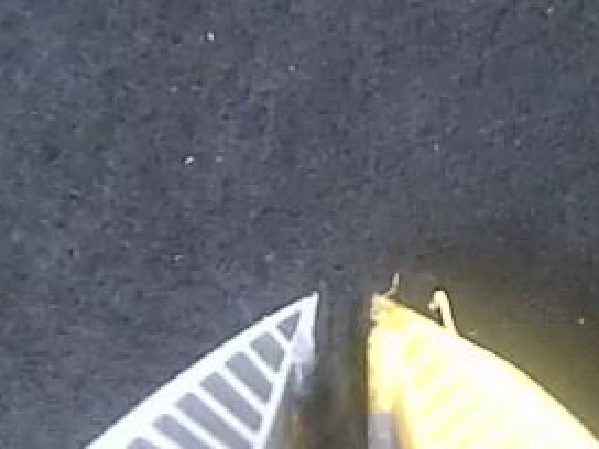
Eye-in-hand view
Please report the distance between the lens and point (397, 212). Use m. Looks like 0.142 metres.
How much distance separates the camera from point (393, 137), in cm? It's about 14.0 centimetres away.
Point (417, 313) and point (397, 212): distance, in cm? It's about 1.5 centimetres.
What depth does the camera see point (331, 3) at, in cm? Maybe 13.7 centimetres.
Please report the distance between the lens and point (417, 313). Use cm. Somewhere near 14.3 centimetres.
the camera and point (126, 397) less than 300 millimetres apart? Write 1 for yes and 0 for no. 1
